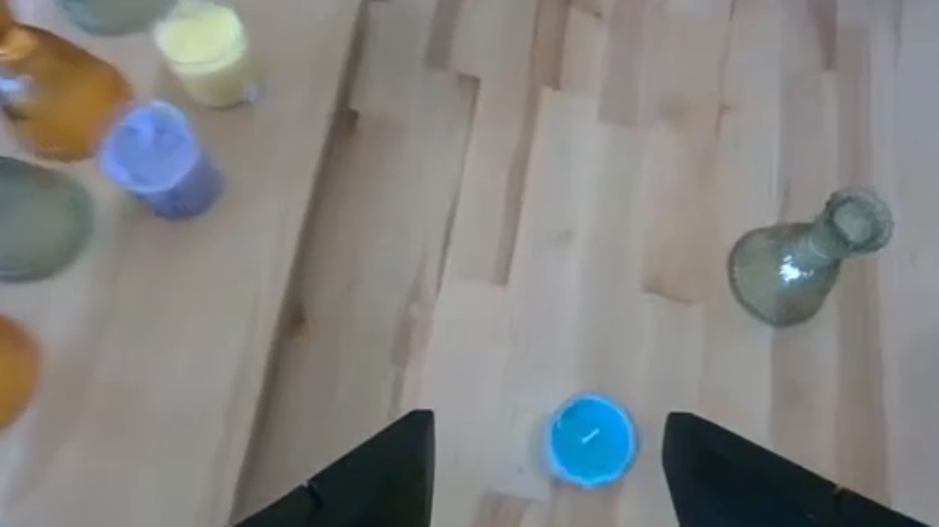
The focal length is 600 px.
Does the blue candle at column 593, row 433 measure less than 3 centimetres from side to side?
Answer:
nope
